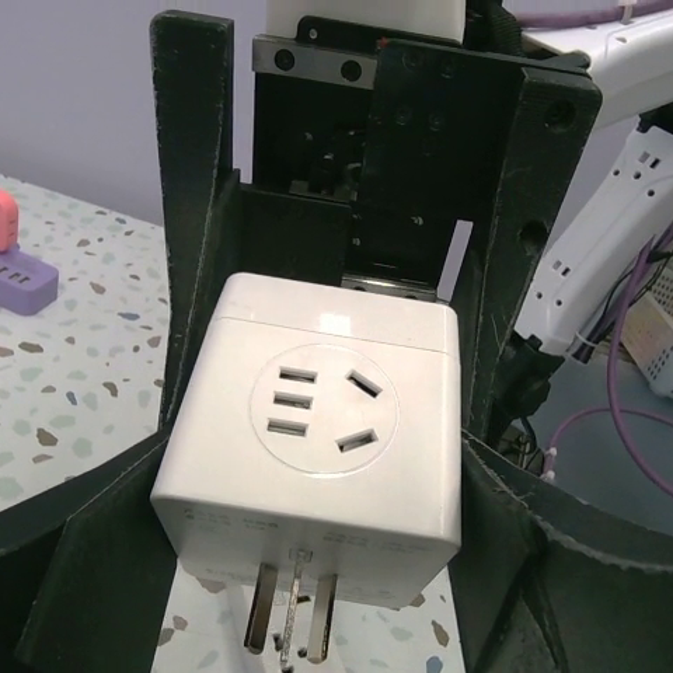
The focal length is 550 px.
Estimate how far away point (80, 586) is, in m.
0.080
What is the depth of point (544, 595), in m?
0.070
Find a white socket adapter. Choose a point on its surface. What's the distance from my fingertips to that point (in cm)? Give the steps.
Where the fingertips would meet: pixel (312, 431), depth ≈ 14.8 cm
White socket adapter: pixel (313, 452), depth ≈ 10.8 cm
Ahead = object depth − fingertip depth = 10.8 − 14.8 = -4.0 cm
Right of the fingertips ≈ 0.2 cm
Down from the fingertips ≈ -0.2 cm
Straight-line distance = √(ahead² + right² + down²) = √((-4.0)² + 0.2² + (-0.2)²) = 4.0 cm
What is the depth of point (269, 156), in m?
0.178
